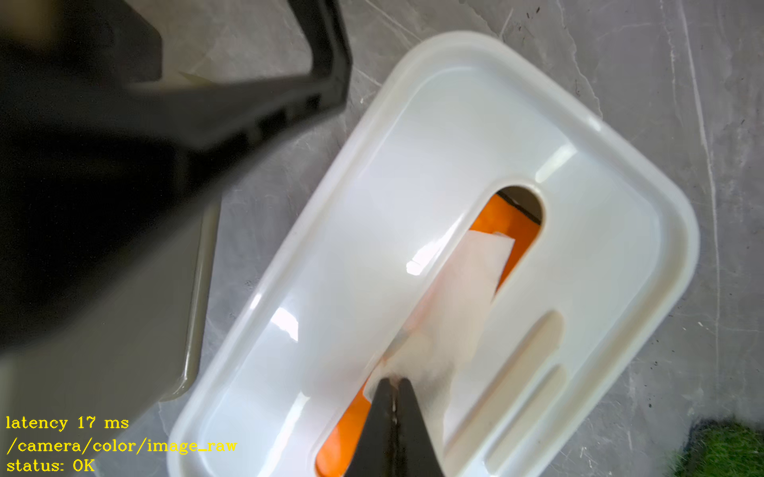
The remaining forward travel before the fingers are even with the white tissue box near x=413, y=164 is 4.0 cm.
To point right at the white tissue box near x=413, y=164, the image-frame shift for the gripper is up.
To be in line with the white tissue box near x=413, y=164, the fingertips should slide 0.8 cm to the right.
